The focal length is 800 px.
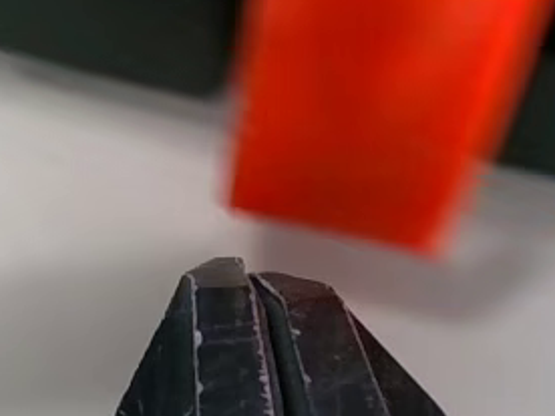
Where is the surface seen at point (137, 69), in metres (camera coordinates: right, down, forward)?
(-0.020, -0.020, 0.116)

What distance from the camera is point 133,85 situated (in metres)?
0.120

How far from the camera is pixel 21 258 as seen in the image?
0.110 m

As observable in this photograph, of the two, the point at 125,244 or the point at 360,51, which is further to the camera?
the point at 125,244

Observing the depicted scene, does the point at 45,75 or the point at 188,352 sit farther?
the point at 45,75

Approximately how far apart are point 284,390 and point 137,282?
0.120ft

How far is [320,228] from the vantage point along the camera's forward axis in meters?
0.092

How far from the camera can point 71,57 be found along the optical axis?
0.384 ft

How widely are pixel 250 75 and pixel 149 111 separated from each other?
4.2cm

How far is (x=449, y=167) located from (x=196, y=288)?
34 millimetres

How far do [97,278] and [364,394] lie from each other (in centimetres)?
4.6

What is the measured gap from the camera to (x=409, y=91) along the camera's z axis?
0.086 meters

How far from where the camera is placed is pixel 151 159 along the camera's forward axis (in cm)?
12.1

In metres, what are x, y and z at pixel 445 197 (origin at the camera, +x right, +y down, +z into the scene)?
(0.018, -0.001, 0.091)

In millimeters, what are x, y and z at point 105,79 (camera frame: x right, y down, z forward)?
(-28, -21, 130)

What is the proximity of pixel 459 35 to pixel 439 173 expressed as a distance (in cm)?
1.5

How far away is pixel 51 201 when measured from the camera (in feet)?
0.381

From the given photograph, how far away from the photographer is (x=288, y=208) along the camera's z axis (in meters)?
0.092

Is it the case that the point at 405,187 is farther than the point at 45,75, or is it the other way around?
the point at 45,75

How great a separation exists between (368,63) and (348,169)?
1.2 cm

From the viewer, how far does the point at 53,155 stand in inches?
4.76
